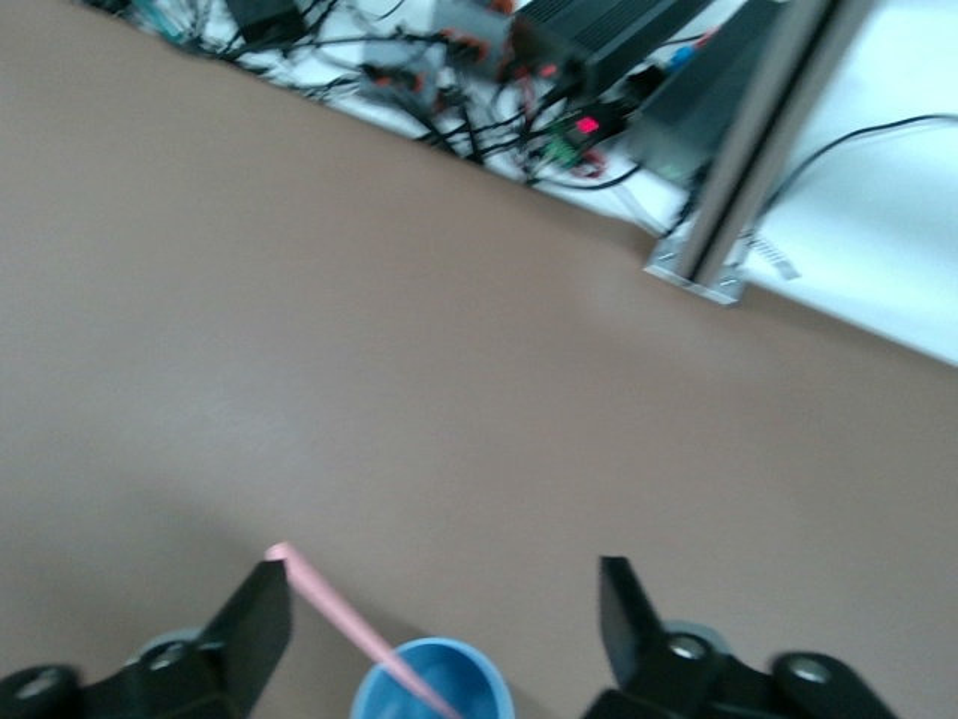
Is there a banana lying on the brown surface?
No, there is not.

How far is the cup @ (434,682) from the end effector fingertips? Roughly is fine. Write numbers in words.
twenty-three centimetres

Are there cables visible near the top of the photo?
Yes, there is a tangle of cables near the top.

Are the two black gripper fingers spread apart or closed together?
The two black gripper fingers are spread apart.

